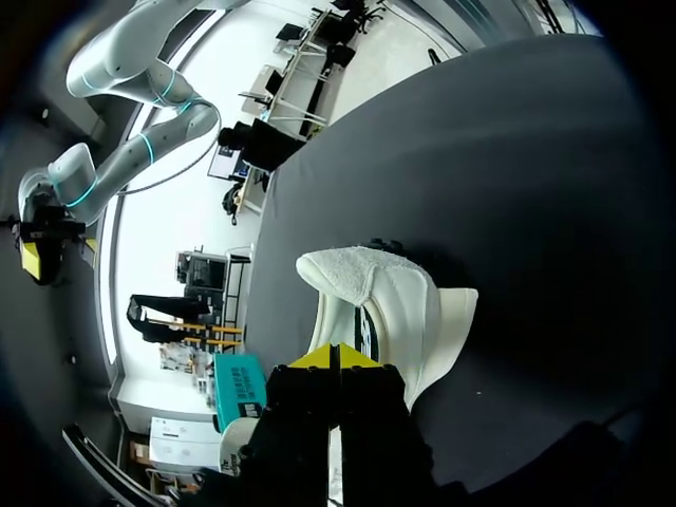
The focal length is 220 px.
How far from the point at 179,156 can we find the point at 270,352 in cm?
301.6

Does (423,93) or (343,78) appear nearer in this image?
(423,93)

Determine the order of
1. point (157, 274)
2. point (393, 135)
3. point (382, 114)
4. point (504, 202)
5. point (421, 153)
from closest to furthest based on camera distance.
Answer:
point (504, 202) < point (421, 153) < point (393, 135) < point (382, 114) < point (157, 274)

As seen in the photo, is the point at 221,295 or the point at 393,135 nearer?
the point at 393,135

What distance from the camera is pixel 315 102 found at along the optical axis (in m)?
2.991

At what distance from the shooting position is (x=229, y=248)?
9.046ft

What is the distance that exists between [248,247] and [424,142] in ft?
9.787

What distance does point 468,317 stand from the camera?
129 millimetres

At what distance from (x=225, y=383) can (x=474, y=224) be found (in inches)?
24.05

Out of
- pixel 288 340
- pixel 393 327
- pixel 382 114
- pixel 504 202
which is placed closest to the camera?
pixel 393 327

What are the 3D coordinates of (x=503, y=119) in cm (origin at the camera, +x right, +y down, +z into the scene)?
(14.3, -11.9, 12.1)

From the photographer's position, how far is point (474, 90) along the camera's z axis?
0.467 ft

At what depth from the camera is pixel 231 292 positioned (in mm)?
2900

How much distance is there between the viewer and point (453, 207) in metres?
0.168

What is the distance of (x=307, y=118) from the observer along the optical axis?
2642mm

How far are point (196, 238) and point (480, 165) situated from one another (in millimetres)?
3059

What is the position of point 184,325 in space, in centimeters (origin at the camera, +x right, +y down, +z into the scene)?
(-165.8, 73.1, 194.8)

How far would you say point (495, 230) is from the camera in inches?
5.20

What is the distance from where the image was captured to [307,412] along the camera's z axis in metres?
0.063

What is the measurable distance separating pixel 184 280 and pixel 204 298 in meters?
0.338

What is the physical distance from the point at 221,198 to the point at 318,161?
268.9 centimetres

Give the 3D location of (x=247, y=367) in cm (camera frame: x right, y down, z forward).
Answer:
(-26.2, 31.9, 56.8)
